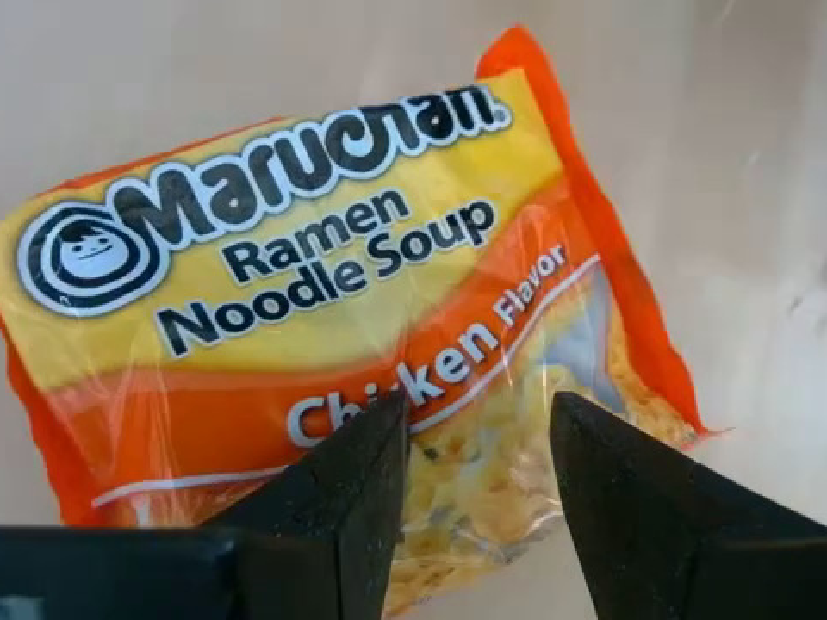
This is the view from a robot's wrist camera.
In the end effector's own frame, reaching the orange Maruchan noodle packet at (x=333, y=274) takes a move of 2.7 cm left, 2.7 cm up and 0.3 cm forward.
